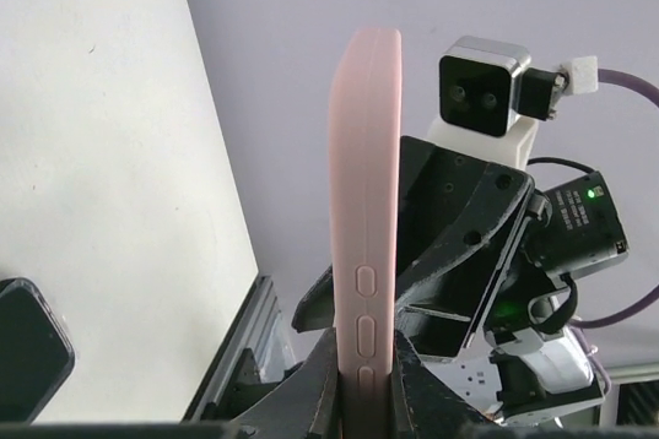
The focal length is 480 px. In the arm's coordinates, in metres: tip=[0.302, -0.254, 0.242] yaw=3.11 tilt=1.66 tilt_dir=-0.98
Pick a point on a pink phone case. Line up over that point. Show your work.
Pink phone case: at (366, 83)
Going straight down, the gripper lands: left of the picture
Gap right in the picture ≈ -0.065 m (measured parallel to the ground, though from here the point appears right of the landing spot)
Gap up in the picture ≈ -0.053 m
Picture right, in the arm's axes = (cos(yaw), sin(yaw)) = (cos(3.11), sin(3.11)) = (-1.000, 0.032)
Picture up, in the arm's axes = (-sin(yaw), cos(yaw)) = (-0.032, -1.000)
Move = gap right * picture right + gap up * picture up = -0.065 * (-1.000, 0.032) + (-0.053) * (-0.032, -1.000) = (0.067, 0.051) m
Target = tip + move = (0.302, -0.254) + (0.067, 0.051) = (0.369, -0.203) m
Distance to move = sqrt(0.067^2 + 0.051^2) = 0.084 m
Already lined up (within 0.02 m)? 0.084 >= 0.02, so no
